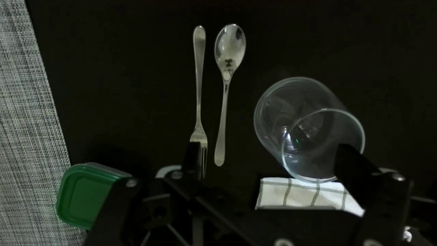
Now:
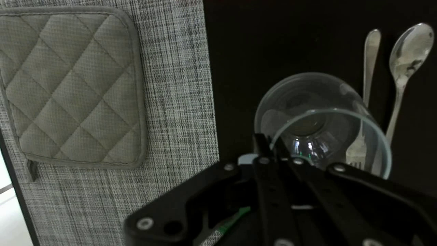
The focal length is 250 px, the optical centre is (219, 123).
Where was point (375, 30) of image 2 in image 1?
[200, 27]
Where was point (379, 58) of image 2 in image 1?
[207, 53]
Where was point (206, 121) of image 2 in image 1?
[46, 111]
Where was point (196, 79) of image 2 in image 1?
[25, 65]
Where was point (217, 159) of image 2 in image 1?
[65, 150]
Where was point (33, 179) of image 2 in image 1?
out of view
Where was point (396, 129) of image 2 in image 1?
[228, 118]
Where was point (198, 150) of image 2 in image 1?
[42, 142]
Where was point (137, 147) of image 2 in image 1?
out of view
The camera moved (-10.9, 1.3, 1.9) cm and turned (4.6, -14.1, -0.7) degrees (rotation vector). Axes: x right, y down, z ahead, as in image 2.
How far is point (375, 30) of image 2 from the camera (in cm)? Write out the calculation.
In image 1: (200, 27)
Lens distortion: small
Corrected for the turn = (200, 27) rotated by (-4.6, 14.1, 0.7) degrees = (263, 49)
Parallax in x = 263 - 375 = -112 px
Pixels from centre = 263 - 219 = 44 px
Depth = (focal length * move right - pixels from centre * move ahead) / parallax = (250 * (-10.9) - 44 * 1.9) / (-112) = (-2725 - 83.6) / (-112) = -2808.6 / (-112) = 25.1 cm
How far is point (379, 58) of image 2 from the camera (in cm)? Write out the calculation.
In image 1: (207, 53)
Lens distortion: small
Corrected for the turn = (207, 53) rotated by (-4.6, 14.1, 0.7) degrees = (270, 73)
Parallax in x = 270 - 379 = -109 px
Pixels from centre = 270 - 219 = 51 px
Depth = (focal length * move right - pixels from centre * move ahead) / parallax = (250 * (-10.9) - 51 * 1.9) / (-109) = (-2725 - 96.9) / (-109) = -2821.9 / (-109) = 25.9 cm
